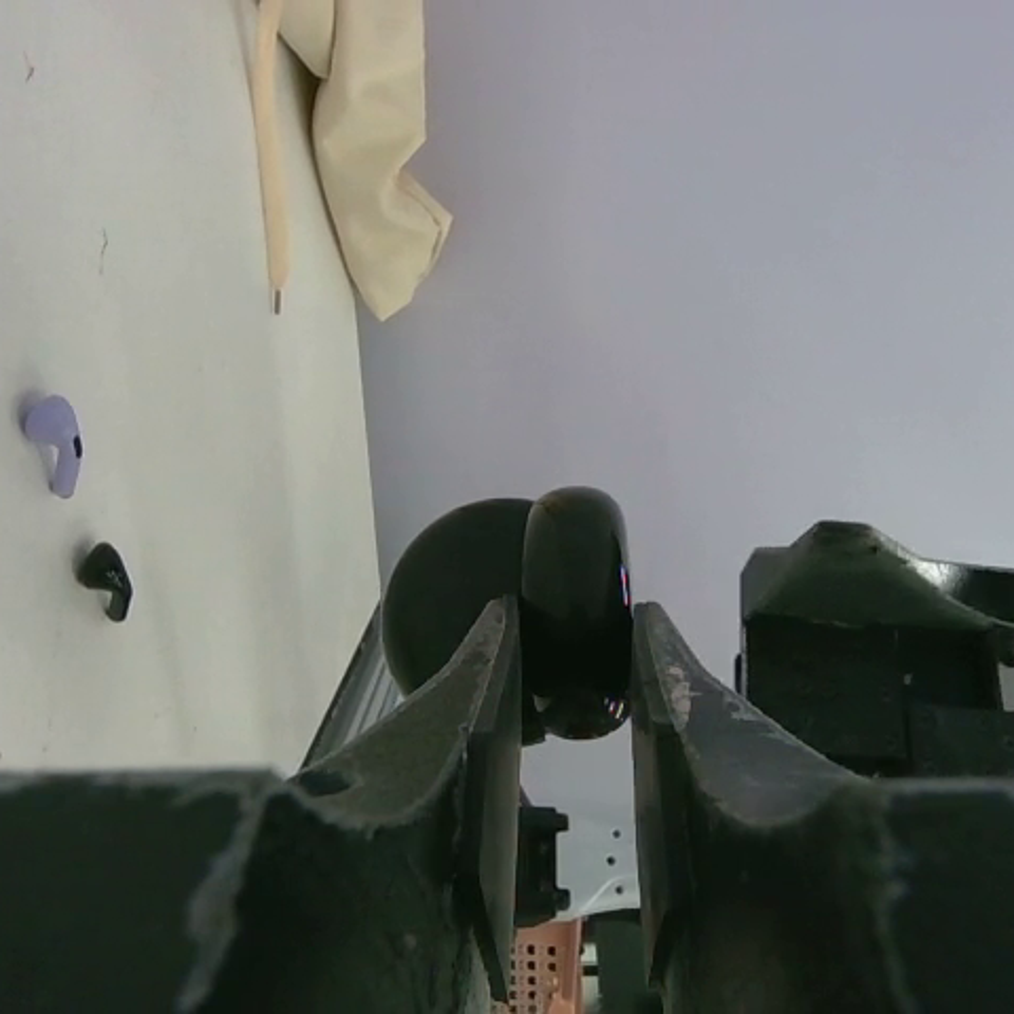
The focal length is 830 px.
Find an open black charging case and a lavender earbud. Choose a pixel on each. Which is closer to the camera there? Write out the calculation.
Open black charging case: at (577, 554), depth ≈ 14.2 cm
Lavender earbud: at (55, 442), depth ≈ 24.8 cm
Depths: 14.2 < 24.8
Answer: open black charging case
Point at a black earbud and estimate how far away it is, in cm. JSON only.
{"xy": [104, 577], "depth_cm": 27.3}
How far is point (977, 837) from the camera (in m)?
0.03
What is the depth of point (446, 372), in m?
0.73
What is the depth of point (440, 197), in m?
0.68
